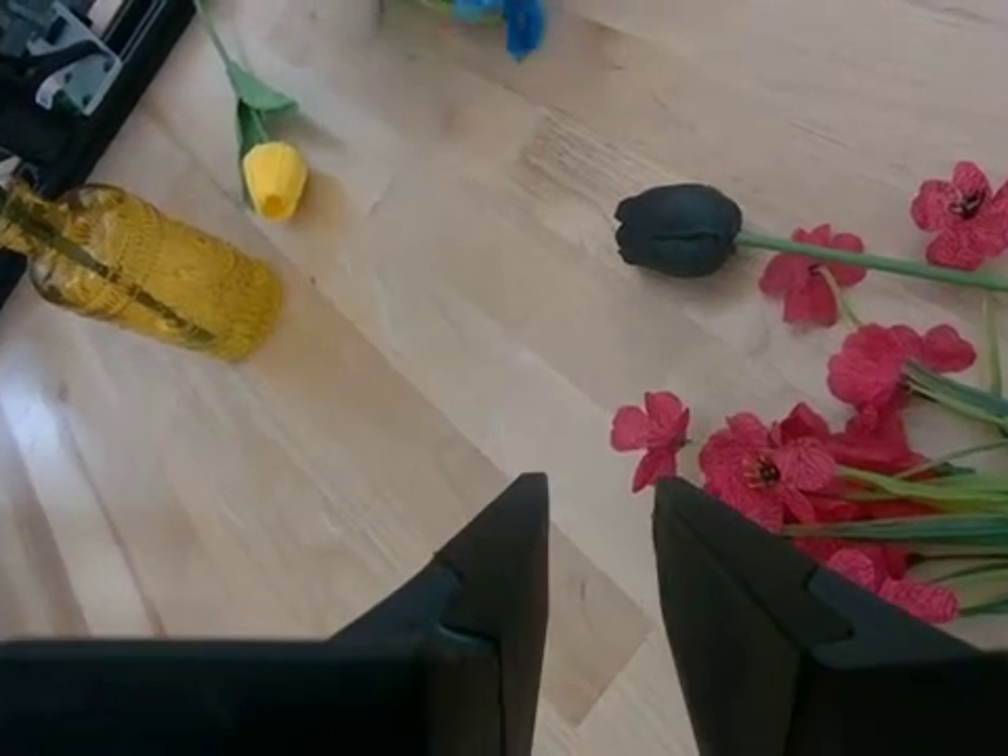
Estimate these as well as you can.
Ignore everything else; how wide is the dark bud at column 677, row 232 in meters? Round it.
0.04 m
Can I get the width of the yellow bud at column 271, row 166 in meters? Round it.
0.03 m
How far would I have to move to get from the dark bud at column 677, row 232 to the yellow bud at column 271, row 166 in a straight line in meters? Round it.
0.25 m
